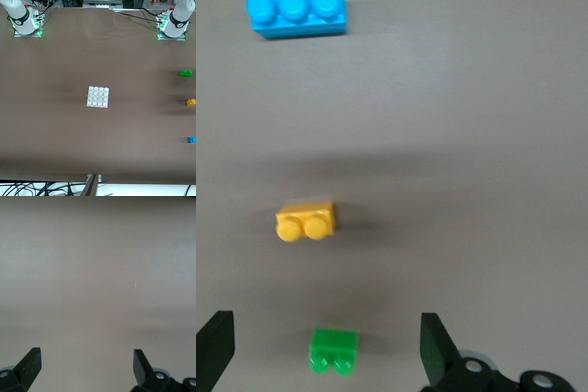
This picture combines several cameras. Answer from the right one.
Query: In this camera frame, is the yellow block at <306, 222> above or below where the gripper is pointing, i.e. should it move up or down?
Result: Up
Query: Report the depth value at the blue brick at <297, 16>.
Result: ~0.298 meters
Query: Looking at this frame, how far are the fingertips from the green brick at <333, 351>?
Result: ~0.294 meters
Query: how far left-right is the blue brick at <297, 16> relative to the hand
Result: 0.039 meters to the left
Query: The yellow block at <306, 222> sideways from the fingers: how far?
Result: 0.039 meters to the left
Query: How far forward along the gripper's axis does the yellow block at <306, 222> sit relative to the gripper's fingertips?
Result: ~0.202 meters
Query: camera image wise should i go up or down to be aiming at the blue brick at <297, 16>
Result: Up
